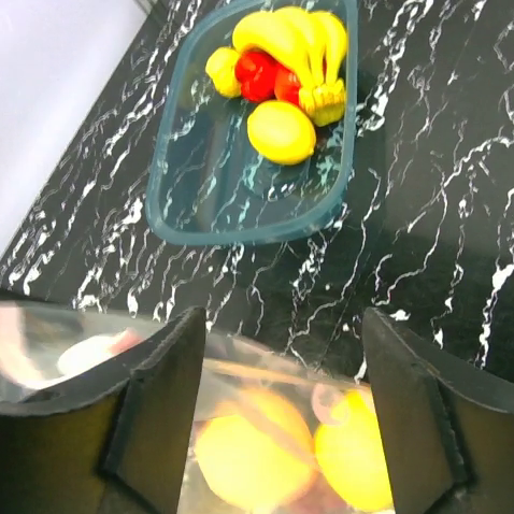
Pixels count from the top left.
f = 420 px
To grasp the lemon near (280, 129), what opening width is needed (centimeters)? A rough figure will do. 8 centimeters.
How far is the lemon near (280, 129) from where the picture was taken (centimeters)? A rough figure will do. 47 centimeters.
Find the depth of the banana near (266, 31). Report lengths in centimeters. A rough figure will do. 47 centimeters.
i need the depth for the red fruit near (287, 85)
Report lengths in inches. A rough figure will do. 19 inches.
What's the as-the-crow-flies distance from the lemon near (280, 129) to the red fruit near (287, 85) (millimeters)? 64 millimeters.
